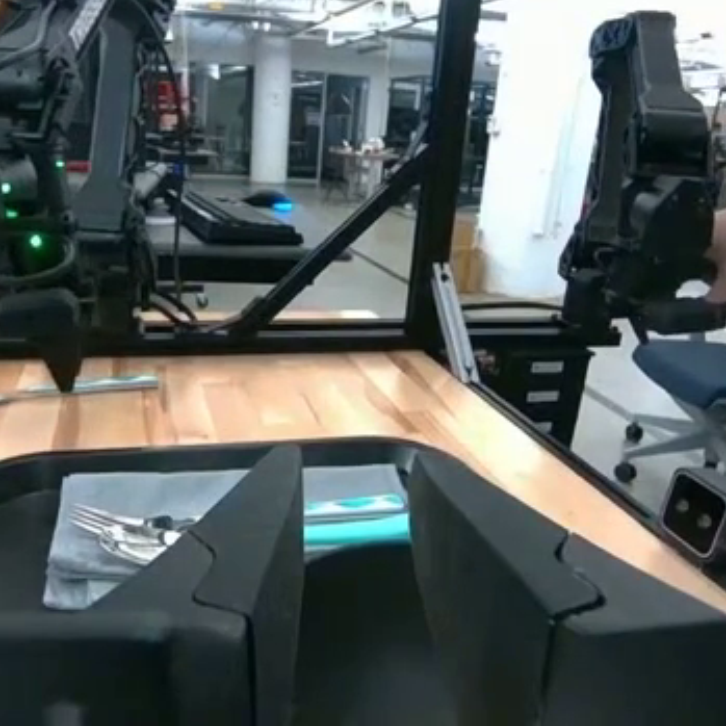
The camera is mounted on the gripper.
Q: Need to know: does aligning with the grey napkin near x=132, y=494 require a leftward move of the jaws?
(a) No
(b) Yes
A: b
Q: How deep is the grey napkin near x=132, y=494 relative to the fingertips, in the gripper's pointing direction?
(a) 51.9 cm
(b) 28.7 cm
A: b
